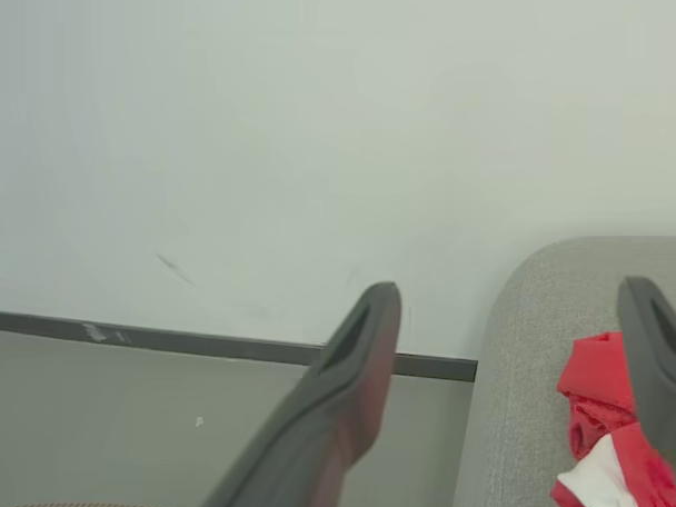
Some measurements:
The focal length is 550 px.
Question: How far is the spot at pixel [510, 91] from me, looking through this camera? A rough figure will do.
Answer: 45 centimetres

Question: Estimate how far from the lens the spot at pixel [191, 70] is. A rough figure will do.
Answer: 59 centimetres

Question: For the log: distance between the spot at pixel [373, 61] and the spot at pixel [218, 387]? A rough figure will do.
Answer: 53 centimetres

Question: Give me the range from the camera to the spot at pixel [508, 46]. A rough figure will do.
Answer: 43 centimetres

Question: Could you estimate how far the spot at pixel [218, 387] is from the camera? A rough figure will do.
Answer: 83 centimetres

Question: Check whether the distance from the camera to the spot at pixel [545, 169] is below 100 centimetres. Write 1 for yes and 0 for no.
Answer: 1

